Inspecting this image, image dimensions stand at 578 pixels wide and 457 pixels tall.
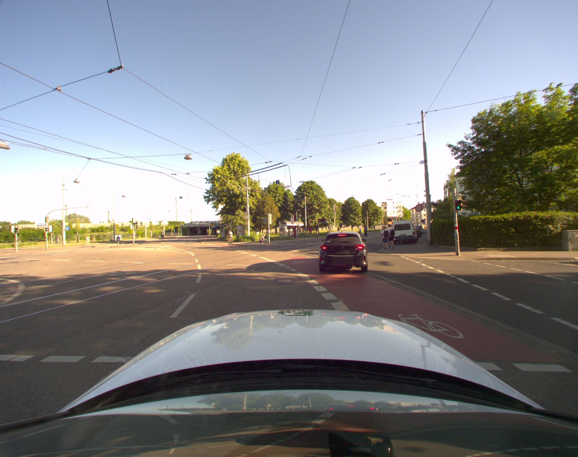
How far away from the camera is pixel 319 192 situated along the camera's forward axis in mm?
52400

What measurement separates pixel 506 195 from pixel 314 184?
37711 millimetres

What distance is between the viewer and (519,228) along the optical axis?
38.4ft

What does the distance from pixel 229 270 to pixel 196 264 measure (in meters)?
2.98

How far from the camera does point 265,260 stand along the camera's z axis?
11155mm

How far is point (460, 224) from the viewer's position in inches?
515

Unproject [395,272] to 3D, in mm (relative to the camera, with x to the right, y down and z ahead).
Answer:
(3454, 1520, 7330)

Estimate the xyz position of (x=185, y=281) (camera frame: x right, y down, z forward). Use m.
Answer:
(-3.48, 1.74, 7.02)

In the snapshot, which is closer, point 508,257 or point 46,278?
point 46,278

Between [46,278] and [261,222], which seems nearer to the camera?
[46,278]

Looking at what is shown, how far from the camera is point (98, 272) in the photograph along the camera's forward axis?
9.18m

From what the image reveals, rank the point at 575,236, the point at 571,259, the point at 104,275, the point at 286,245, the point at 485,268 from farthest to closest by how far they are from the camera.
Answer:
1. the point at 286,245
2. the point at 575,236
3. the point at 571,259
4. the point at 104,275
5. the point at 485,268

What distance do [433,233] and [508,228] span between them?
3.98m

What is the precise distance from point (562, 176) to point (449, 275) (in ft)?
39.0

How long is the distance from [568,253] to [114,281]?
19.4 m

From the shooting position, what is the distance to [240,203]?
4147cm

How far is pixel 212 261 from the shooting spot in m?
11.6

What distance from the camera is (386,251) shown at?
14537mm

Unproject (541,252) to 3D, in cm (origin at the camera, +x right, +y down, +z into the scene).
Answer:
(1253, 125, 1089)

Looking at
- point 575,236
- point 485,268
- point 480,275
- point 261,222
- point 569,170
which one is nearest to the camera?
point 480,275

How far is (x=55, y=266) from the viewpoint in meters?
11.0

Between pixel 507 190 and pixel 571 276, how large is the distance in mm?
11848

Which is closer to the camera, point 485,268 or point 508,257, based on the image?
point 485,268
